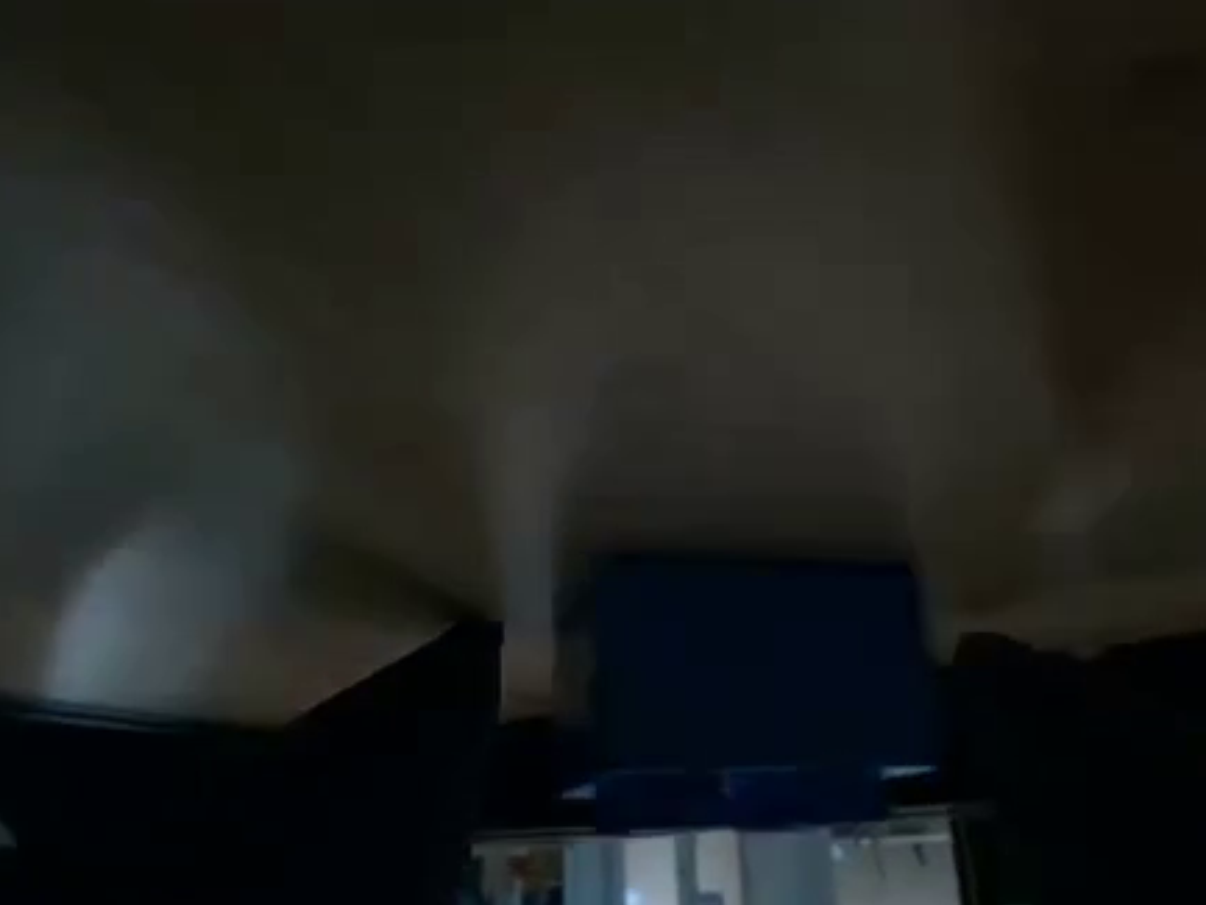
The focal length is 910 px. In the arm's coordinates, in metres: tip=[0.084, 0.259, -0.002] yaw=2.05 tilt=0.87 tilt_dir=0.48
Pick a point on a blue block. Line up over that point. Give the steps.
Blue block: at (753, 680)
Where the gripper would land: (738, 658)
Gap right in the image ≈ -0.001 m
Gap up in the image ≈ 0.023 m (measured in the arm's xy plane; from this camera angle, the point appears below the landing spot)
Image right, in the arm's axes = (cos(yaw), sin(yaw)) = (cos(2.05), sin(2.05)) = (-0.461, 0.887)
Image up, in the arm's axes = (-sin(yaw), cos(yaw)) = (-0.887, -0.461)
Move = gap right × image right + gap up × image up = -0.001 × (-0.461, 0.887) + 0.023 × (-0.887, -0.461) = (-0.020, -0.011) m
Target = tip + move = (0.084, 0.259) + (-0.020, -0.011) = (0.064, 0.248) m
Distance to move = √((-0.020)² + (-0.011)²) = 0.023 m
Already lined up (within 0.02 m)? 0.023 ≥ 0.02, so no
